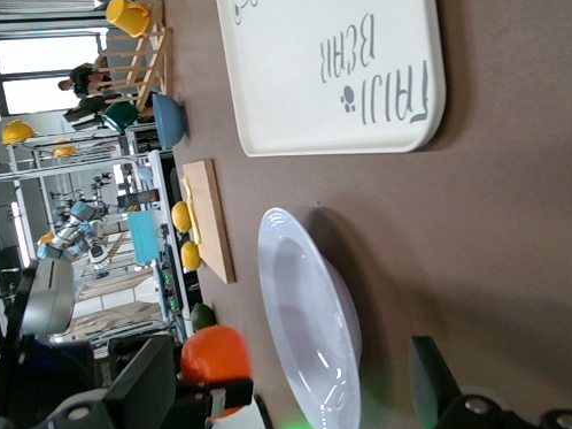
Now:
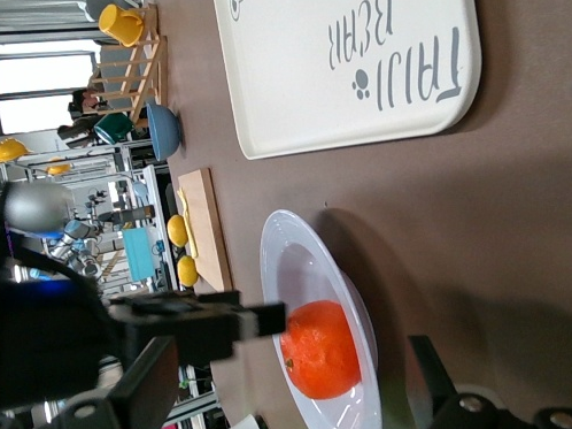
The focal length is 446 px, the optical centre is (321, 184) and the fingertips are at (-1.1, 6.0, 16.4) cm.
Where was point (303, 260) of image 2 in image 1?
[296, 254]
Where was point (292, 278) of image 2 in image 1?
[286, 270]
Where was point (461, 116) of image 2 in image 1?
[429, 138]
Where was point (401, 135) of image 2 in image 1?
[380, 150]
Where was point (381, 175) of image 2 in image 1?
[365, 182]
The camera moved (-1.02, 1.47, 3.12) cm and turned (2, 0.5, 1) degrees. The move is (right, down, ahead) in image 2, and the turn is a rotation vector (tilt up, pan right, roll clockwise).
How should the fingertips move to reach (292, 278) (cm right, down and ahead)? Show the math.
Same point in image 1: (286, 270)
Lens distortion: small
With the camera's turn undone = (286, 270) rotated by (-2, -0.5, -1) degrees = (283, 287)
Disparity in x = 283 − 292 = -9 px, too small to triangulate
Estimated depth ≈ 42.6 cm
Right of the camera = (x − centre x) × depth / focal length = (292 − 321) × 42.6 / 446 = -2.8 cm
Down from the camera = (y − centre y) × depth / focal length = (278 − 184) × 42.6 / 446 = 9.0 cm
From the fingertips = (right, down, depth) − fingertips = (-2.8, 9.0, 42.6) − (-1.1, 6.0, 16.4) = (-1.7, 3.0, 26.2) cm
Between the fingers? no
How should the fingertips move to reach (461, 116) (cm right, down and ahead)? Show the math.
Same point in image 1: (429, 138)
Lens distortion: small
With the camera's turn undone = (429, 138) rotated by (-2, -0.5, -1) degrees = (424, 152)
Disparity in x = 424 − 461 = -37 px
Pixels from centre = 424 − 321 = 103 px
Depth = (focal length × move right − pixels from centre × move ahead) / disparity = (446 × (-1.02) − 103 × 3.12) / (-37) = (-454.92 − 321.36) / (-37) = -776.28 / (-37) = 21.0 cm
Right of the camera = (x − centre x) × depth / focal length = (461 − 321) × 21.0 / 446 = 6.6 cm
Down from the camera = (y − centre y) × depth / focal length = (116 − 184) × 21.0 / 446 = -3.2 cm
From the fingertips = (right, down, depth) − fingertips = (6.6, -3.2, 21.0) − (-1.1, 6.0, 16.4) = (7.7, -9.2, 4.6) cm
Between the fingers? no
